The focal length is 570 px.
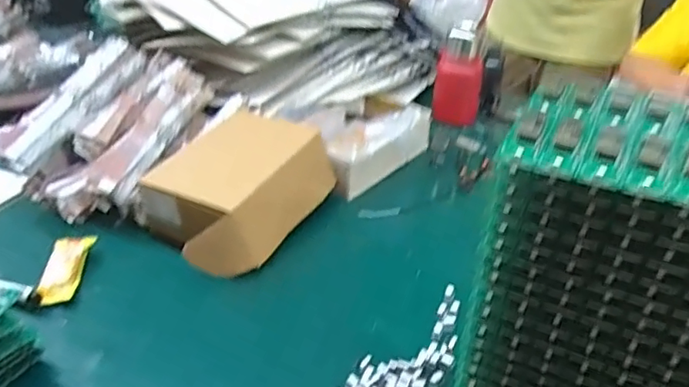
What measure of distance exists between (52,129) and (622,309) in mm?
769

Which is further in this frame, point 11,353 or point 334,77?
point 334,77

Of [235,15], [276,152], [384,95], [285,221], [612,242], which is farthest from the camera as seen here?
[384,95]

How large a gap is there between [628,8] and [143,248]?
1.236m

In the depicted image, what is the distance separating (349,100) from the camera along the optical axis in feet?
3.382

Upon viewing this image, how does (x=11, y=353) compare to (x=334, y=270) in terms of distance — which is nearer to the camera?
(x=11, y=353)

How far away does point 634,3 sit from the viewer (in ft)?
4.462

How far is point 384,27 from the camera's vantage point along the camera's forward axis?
3.917 feet

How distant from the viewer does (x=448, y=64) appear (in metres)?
1.033

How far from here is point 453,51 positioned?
1.024 meters

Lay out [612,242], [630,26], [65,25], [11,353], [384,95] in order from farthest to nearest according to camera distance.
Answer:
[65,25]
[630,26]
[384,95]
[11,353]
[612,242]

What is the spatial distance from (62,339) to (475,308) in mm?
441

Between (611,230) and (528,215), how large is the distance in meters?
0.045

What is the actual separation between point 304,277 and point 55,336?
288 millimetres

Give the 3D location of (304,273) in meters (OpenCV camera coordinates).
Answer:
(-0.052, 0.104, 0.735)

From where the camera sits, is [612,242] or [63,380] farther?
[63,380]

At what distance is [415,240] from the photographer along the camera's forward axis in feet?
2.687

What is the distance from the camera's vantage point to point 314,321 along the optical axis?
2.217 feet

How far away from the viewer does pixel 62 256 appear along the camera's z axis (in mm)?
680

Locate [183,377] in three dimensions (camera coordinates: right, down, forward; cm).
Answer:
(-16.0, 18.3, 56.3)

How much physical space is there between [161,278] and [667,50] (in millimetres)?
1085

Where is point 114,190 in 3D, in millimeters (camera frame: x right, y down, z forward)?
(-308, -4, 758)

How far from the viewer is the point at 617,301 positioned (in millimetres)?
326
